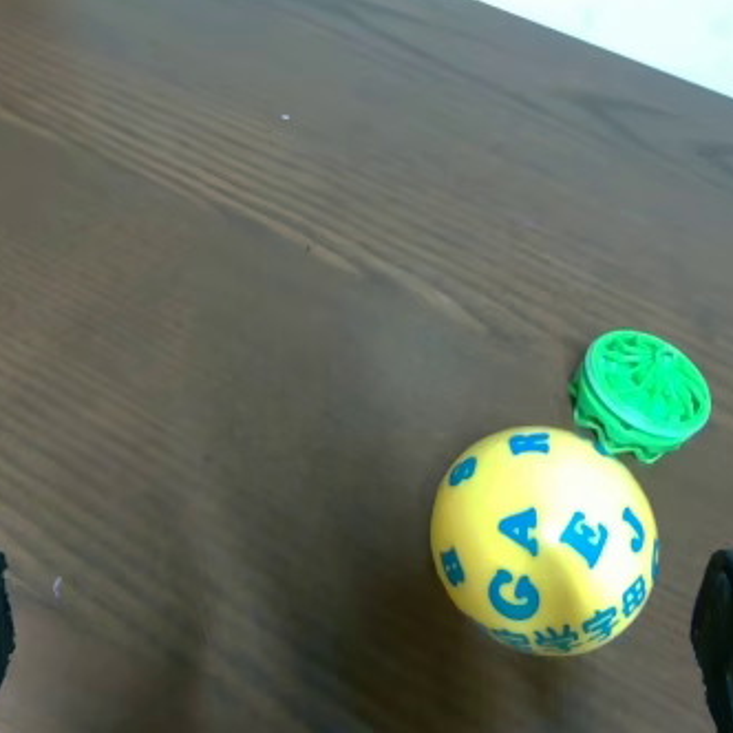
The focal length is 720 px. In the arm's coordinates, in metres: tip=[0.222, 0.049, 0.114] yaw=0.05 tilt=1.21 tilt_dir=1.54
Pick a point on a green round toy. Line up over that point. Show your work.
Green round toy: at (639, 389)
Spot straight below the gripper: below the picture
Gap right in the picture ≈ 0.139 m
Gap up in the picture ≈ 0.135 m
Picture right, in the arm's axes = (cos(yaw), sin(yaw)) = (cos(0.05), sin(0.05)) = (0.999, 0.050)
Picture up, in the arm's axes = (-sin(yaw), cos(yaw)) = (-0.050, 0.999)
Move = gap right × picture right + gap up × picture up = 0.139 × (0.999, 0.050) + 0.135 × (-0.050, 0.999) = (0.132, 0.142) m
New position = tip + move = (0.222, 0.049) + (0.132, 0.142) = (0.354, 0.191) m
Distance to move = √(0.132² + 0.142²) = 0.194 m
Lined up before moving (within 0.02 m)? 0.194 ≥ 0.02, so no
